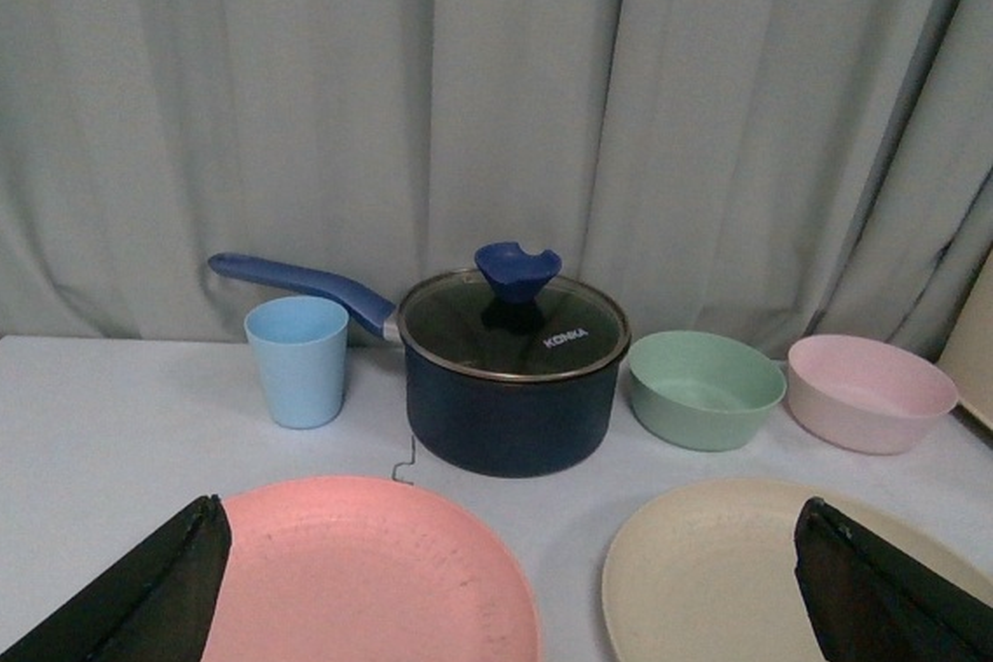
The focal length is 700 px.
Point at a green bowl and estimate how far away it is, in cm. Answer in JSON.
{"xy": [707, 390], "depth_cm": 59.0}
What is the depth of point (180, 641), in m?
0.086
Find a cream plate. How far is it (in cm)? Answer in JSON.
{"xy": [711, 634], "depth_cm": 37.9}
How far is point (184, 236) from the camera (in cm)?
56.8
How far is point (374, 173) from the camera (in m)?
0.537
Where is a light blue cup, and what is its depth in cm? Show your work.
Location: (313, 372)
Edges: (296, 297), (296, 427)
Span in pixels = 427 − 297 = 130 px
True span ≈ 10.1 cm
Distance from the camera = focal length × true span / span in pixels = 700 × 10.1 / 130 = 54.4 cm
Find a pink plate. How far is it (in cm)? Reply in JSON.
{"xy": [374, 634], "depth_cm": 37.9}
